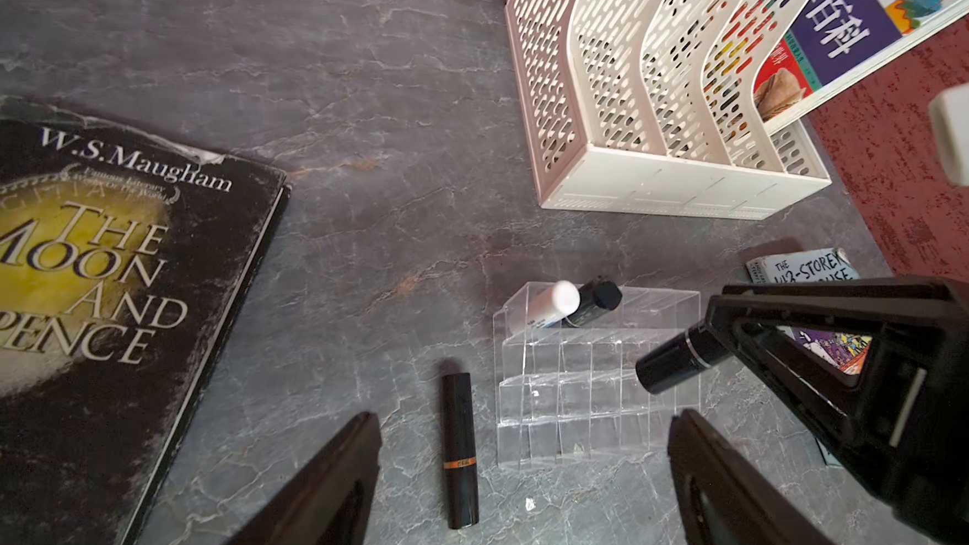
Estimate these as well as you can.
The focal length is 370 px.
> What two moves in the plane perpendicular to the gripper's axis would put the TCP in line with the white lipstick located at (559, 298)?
1.9 centimeters right / 4.3 centimeters down.
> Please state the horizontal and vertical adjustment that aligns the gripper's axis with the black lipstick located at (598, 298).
4.2 centimeters right / 4.5 centimeters down.
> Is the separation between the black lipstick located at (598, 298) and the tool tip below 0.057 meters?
No
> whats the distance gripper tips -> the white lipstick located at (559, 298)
About 11.4 centimeters.
